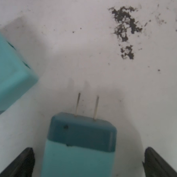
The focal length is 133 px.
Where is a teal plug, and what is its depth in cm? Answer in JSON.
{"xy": [78, 156], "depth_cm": 7.4}
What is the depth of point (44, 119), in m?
0.102
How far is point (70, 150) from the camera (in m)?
0.074
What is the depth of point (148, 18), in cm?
11.9
